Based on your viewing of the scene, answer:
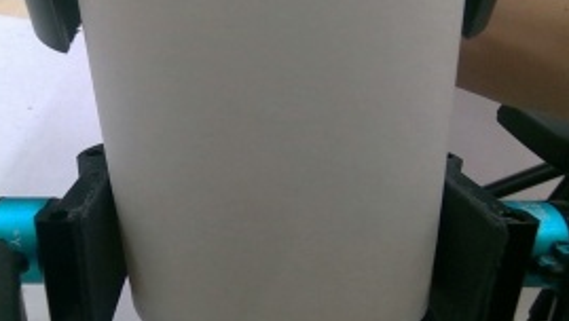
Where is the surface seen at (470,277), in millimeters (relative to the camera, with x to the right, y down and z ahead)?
(31, 20, 83)

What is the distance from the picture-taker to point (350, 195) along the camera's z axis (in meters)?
0.070

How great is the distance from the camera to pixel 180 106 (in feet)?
0.210

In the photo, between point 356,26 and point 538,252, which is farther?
point 538,252

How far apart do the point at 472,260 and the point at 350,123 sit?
0.036 meters

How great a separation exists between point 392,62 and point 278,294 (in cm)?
3.9

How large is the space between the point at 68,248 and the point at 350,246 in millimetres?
44

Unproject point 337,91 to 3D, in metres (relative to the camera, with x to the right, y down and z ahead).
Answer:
(0.007, -0.009, 0.064)

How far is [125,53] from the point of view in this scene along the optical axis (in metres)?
0.065

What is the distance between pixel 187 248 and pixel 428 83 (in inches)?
1.76

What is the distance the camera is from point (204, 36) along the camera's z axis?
0.060 m

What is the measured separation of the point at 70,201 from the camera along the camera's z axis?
7.4 cm

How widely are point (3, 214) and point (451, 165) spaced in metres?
0.087

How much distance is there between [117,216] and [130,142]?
0.069 ft

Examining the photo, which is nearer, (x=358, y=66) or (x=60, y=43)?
(x=358, y=66)

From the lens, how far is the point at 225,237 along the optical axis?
70mm

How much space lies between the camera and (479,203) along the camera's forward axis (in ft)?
0.275

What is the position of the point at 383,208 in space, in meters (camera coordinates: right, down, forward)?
(0.015, 0.007, 0.074)

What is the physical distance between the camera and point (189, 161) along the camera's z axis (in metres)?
0.067

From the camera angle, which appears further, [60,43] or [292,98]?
[60,43]

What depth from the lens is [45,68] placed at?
0.381 m
